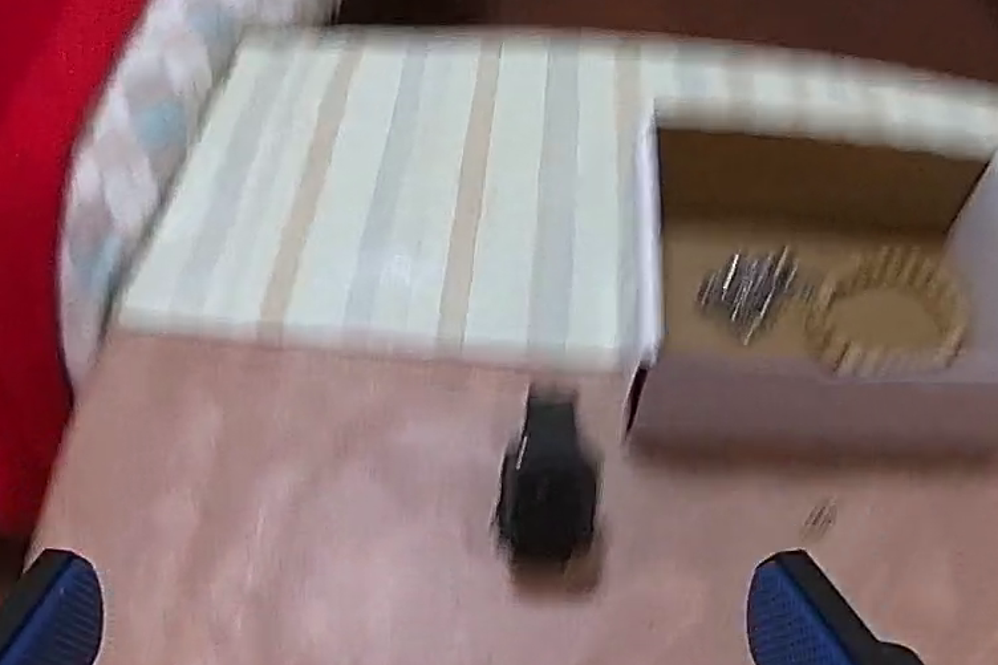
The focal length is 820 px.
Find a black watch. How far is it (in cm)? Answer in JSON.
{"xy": [550, 491], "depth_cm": 26.6}
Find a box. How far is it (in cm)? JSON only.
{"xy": [838, 404], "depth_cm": 27.9}
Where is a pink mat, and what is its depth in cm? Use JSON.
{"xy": [283, 616], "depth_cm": 29.6}
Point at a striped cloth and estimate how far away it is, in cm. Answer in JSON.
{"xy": [417, 190], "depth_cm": 40.4}
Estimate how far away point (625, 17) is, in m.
1.156
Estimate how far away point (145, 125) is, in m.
0.411
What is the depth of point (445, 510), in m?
0.314
